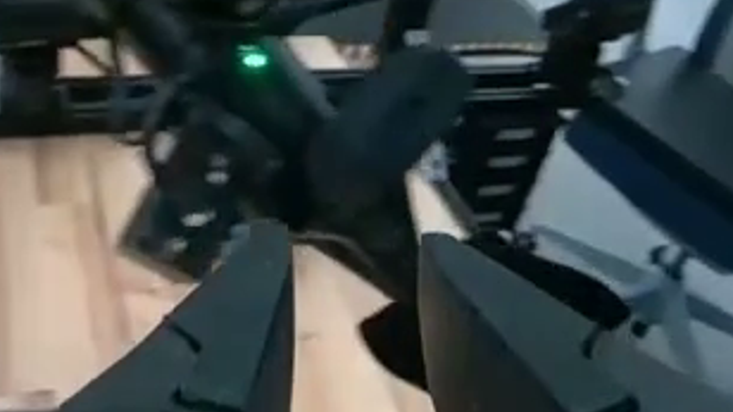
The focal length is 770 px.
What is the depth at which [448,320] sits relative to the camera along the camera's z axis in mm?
93

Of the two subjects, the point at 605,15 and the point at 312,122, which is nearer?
the point at 312,122

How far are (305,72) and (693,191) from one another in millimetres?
1272

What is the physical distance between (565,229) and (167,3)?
1.862 meters

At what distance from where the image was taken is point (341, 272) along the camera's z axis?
64.3 cm

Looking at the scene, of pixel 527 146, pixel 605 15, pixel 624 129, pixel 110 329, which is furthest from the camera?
pixel 624 129

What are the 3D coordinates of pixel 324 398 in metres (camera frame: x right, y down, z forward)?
(-0.030, 0.131, 0.544)

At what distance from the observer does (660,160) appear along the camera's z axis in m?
1.471

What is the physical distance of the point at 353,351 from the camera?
0.581 meters

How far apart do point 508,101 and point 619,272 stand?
1.136m

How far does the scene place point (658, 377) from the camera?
70 millimetres

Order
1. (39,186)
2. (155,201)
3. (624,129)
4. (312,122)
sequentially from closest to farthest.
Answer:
1. (155,201)
2. (312,122)
3. (39,186)
4. (624,129)

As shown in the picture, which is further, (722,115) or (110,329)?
(722,115)

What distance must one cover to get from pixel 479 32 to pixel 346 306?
8.309ft

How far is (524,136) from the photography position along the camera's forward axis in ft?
3.060

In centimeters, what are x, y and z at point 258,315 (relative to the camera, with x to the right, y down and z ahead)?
(-1.1, 1.1, 7.8)

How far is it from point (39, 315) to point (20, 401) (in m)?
0.071

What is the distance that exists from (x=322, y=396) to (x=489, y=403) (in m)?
0.478

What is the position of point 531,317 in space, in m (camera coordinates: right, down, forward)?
(0.016, 0.011, 0.081)

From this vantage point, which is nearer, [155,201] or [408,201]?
[155,201]

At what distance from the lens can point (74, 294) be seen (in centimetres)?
56.2

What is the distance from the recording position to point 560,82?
36.24 inches

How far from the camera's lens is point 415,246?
1.160 ft
